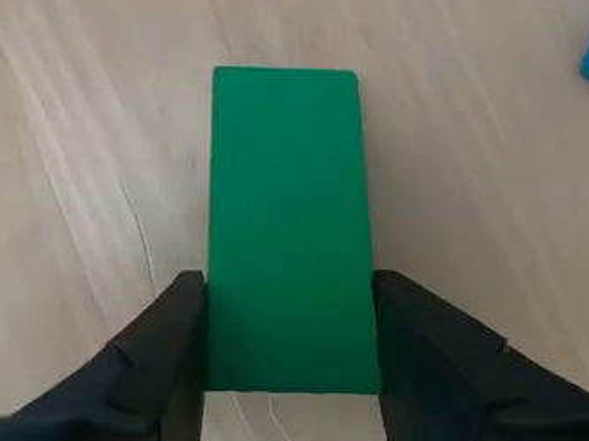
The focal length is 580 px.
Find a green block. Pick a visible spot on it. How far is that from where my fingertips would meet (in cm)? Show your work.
Where the fingertips would meet: pixel (282, 311), depth ~ 11.0 cm
Green block: pixel (290, 229), depth ~ 10.1 cm
Ahead = object depth - fingertip depth = 10.1 - 11.0 = -0.9 cm
Right of the fingertips ~ 0.0 cm
Down from the fingertips ~ -1.6 cm
Total distance = sqrt(ahead**2 + right**2 + down**2) = sqrt((-0.9)**2 + 0.0**2 + (-1.6)**2) = 1.8 cm
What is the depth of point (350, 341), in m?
0.09
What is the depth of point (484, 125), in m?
0.12
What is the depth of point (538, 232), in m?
0.12
